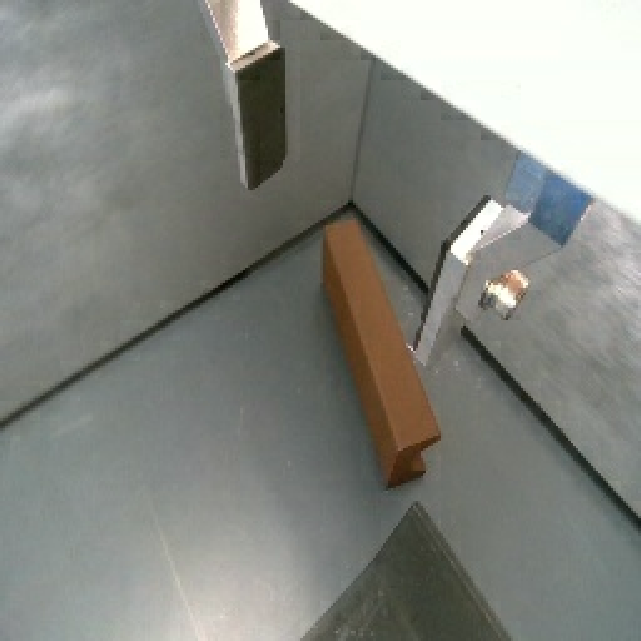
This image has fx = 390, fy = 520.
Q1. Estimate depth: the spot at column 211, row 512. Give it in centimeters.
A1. 25.6 cm

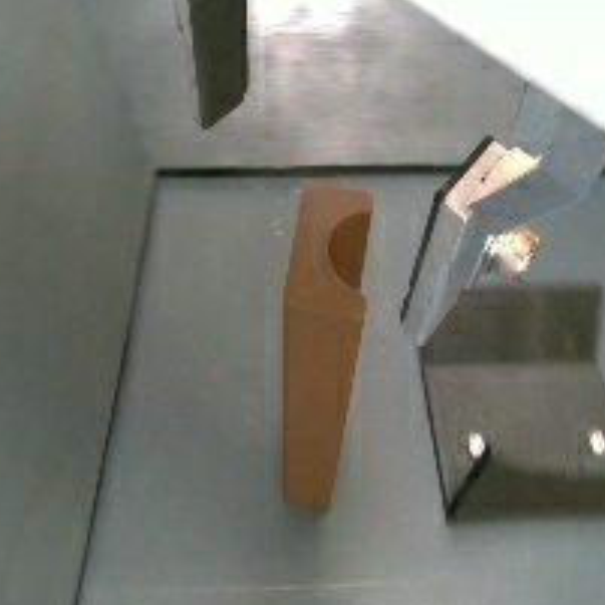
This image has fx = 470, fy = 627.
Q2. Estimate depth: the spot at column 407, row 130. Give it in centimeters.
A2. 40.3 cm

